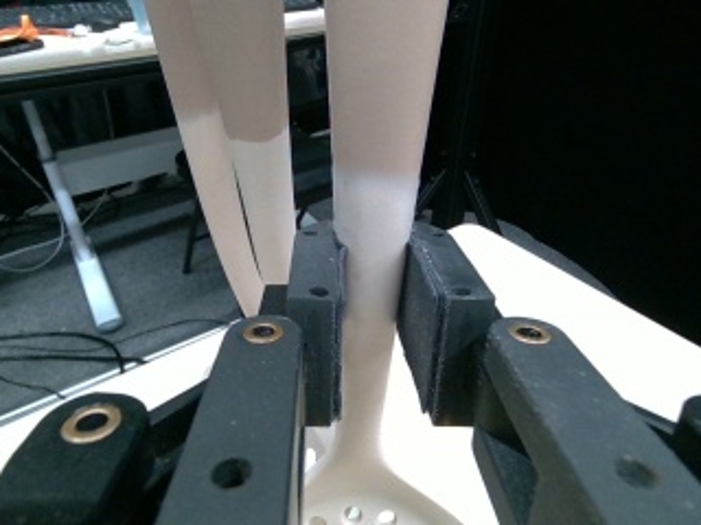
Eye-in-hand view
Q: distance from the spot at pixel (419, 302) to the slotted spoon seen at (371, 272) in centimeters?
A: 1.3 centimeters
Q: Using depth, how far is the spot at pixel (533, 206) from the spot at pixel (469, 467) in centimeters?
A: 123.1 centimeters
